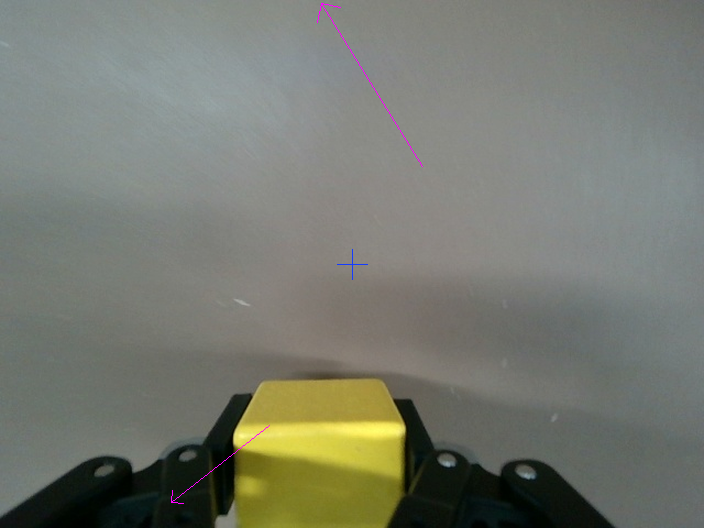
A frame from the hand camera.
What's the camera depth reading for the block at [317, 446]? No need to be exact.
124 mm
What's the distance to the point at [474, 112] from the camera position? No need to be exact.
172 mm
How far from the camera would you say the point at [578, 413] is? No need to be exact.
189 mm
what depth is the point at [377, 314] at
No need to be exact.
187 mm
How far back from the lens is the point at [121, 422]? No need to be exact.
201 mm
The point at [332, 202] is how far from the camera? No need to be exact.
180 mm
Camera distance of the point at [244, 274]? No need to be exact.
187 mm
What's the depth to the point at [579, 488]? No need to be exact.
195 mm
